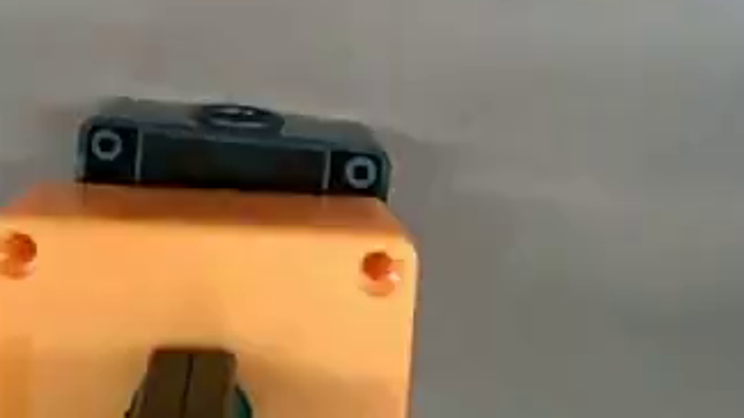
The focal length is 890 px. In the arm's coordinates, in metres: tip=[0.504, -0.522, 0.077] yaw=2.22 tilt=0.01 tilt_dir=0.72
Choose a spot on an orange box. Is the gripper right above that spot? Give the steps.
Orange box: at (97, 274)
Going straight down, the gripper lands at: (216, 262)
Gap right in the image ≈ -0.017 m
Gap up in the image ≈ 0.020 m
Image right, in the arm's axes = (cos(yaw), sin(yaw)) = (cos(2.22), sin(2.22)) = (-0.605, 0.797)
Image up, in the arm's axes = (-sin(yaw), cos(yaw)) = (-0.797, -0.605)
Move = gap right · image right + gap up · image up = -0.017 · (-0.605, 0.797) + 0.020 · (-0.797, -0.605) = (-0.006, -0.026) m
Goal = tip + move = (0.504, -0.522) + (-0.006, -0.026) = (0.498, -0.548) m
Distance to move = √((-0.006)² + (-0.026)²) = 0.027 m
Lined up (within 0.02 m)? 0.027 ≥ 0.02, so no
